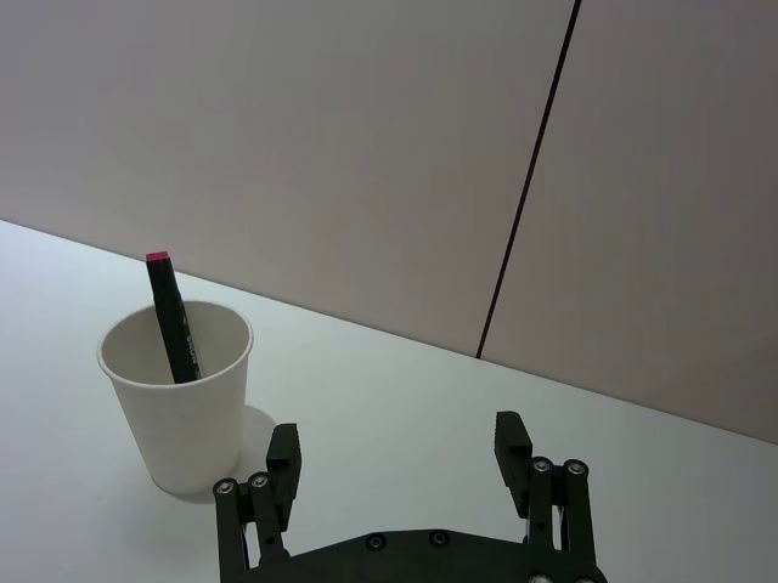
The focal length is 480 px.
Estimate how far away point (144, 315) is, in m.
0.314
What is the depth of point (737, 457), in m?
0.428
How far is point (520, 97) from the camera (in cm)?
36.9
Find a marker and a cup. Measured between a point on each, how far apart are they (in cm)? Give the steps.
Marker: pixel (172, 316), depth ≈ 31.3 cm
Cup: pixel (185, 425), depth ≈ 28.1 cm
Offset across the image ≈ 6.7 cm
Depth offset = 31.3 − 28.1 = 3.2 cm
Distance = √(offset across the image² + depth offset²) = √(6.7² + 3.2²) = 7.4 cm
